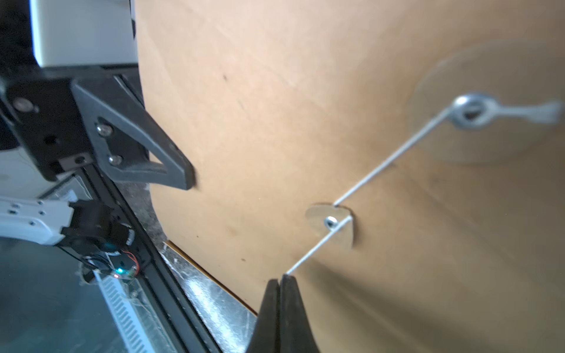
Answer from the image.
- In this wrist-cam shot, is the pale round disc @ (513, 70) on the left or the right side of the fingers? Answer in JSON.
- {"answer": "right"}
